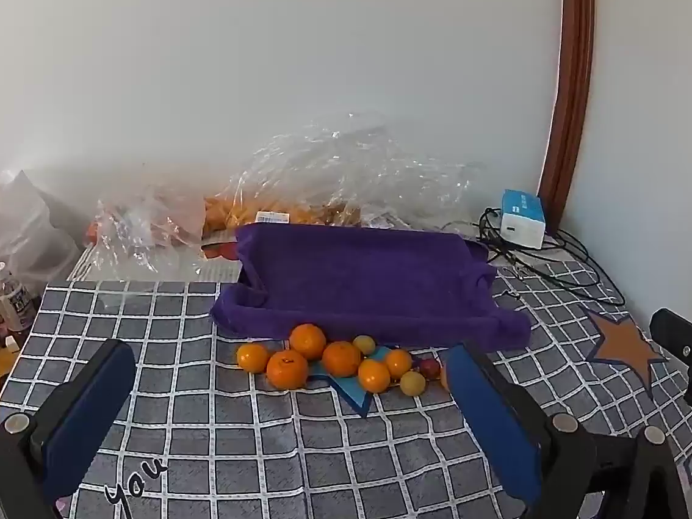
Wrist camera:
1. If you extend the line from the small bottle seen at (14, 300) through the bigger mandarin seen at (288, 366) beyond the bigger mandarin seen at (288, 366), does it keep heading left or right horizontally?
Right
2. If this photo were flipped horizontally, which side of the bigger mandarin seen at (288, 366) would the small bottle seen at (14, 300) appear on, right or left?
Right
